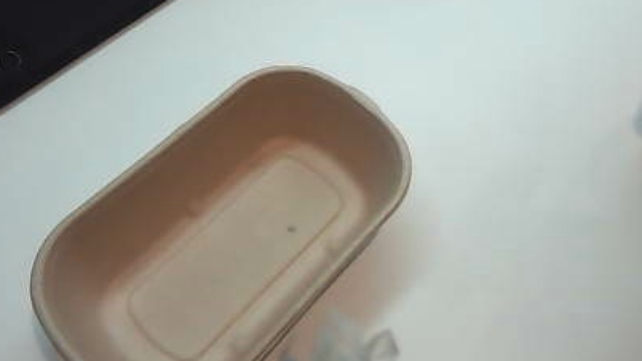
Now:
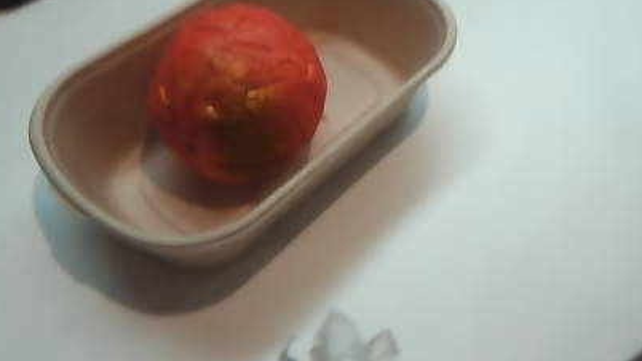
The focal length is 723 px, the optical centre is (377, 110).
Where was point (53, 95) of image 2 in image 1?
[48, 253]
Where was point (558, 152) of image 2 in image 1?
[498, 260]
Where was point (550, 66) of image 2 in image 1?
[495, 167]
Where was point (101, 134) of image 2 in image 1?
[92, 269]
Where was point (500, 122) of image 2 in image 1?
[449, 229]
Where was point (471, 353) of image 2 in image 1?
out of view
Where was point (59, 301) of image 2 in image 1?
out of view
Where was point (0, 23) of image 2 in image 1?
out of view
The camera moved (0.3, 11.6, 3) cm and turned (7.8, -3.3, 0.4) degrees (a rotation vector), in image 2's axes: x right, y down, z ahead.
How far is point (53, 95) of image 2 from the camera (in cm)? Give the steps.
Match in image 1: (48, 253)
Lens distortion: small
With the camera's turn undone = (48, 253) rotated by (-7.8, 3.3, -0.4) degrees = (87, 356)
Shift in y = 356 - 95 = 261 px
Pixels from centre = 356 - 110 = 246 px
Depth = (focal length · move down - pixels from centre · move ahead) / shift = (723 · 11.6 - 246 · 3) / 261 = (8386.8 - 738) / 261 = 7648.8 / 261 = 29.3 cm
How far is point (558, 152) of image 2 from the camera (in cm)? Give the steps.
Match in image 1: (498, 260)
Lens distortion: small
With the camera's turn undone = (498, 260) rotated by (-7.8, 3.3, -0.4) degrees = (548, 368)
Shift in y = 368 - 152 = 216 px
Pixels from centre = 368 - 110 = 258 px
Depth = (focal length · move down - pixels from centre · move ahead) / shift = (723 · 11.6 - 258 · 3) / 216 = (8386.8 - 774) / 216 = 7612.8 / 216 = 35.2 cm
